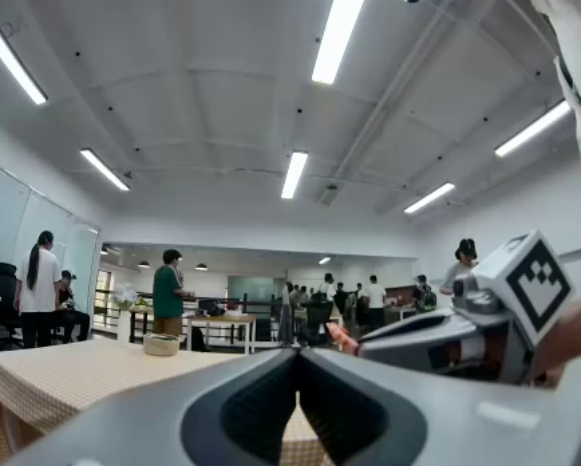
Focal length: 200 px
The point at (336, 184) sits 11 feet from the camera.
Of the two, the point at (394, 328) and the point at (121, 229), the one nearest the camera is the point at (394, 328).
Of the point at (147, 289) and the point at (307, 97), the one nearer the lens is the point at (307, 97).
In camera coordinates, the point at (317, 304) has a depth of 10 feet.
